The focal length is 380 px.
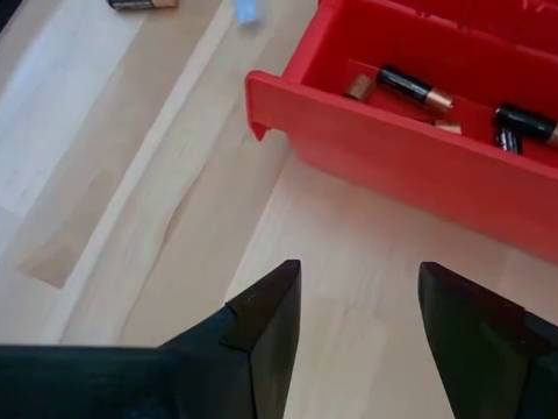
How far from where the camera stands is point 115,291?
0.759 feet

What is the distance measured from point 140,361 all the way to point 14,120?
0.30 m

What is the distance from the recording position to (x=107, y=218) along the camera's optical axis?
24.5 centimetres

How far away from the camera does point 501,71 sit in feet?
0.64

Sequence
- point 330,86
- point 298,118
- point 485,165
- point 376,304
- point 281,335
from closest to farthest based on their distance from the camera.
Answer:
point 281,335
point 485,165
point 298,118
point 376,304
point 330,86

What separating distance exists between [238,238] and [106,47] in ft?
0.57

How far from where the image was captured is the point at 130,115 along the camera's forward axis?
0.26 metres

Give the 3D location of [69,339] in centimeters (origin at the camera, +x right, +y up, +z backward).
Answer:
(-12.1, -7.5, -22.8)

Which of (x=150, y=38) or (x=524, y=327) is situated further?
(x=150, y=38)

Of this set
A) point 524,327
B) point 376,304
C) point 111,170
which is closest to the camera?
point 524,327

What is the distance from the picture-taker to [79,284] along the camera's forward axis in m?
0.24

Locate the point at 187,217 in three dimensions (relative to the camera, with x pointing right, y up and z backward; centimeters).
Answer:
(-5.5, -0.5, -23.7)

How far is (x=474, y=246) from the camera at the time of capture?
8.08 inches

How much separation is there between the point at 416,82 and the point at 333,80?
51mm

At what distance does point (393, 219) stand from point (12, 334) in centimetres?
23.4

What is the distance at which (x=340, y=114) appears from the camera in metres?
0.14

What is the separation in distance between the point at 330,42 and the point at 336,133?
8.3cm

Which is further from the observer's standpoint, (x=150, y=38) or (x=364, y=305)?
(x=150, y=38)

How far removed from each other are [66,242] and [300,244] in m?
0.14

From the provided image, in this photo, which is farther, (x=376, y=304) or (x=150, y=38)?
(x=150, y=38)

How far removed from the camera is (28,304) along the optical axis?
0.24 m

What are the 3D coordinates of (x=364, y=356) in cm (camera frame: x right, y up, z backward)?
(4.7, -8.0, -20.0)

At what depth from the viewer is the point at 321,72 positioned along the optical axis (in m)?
0.21
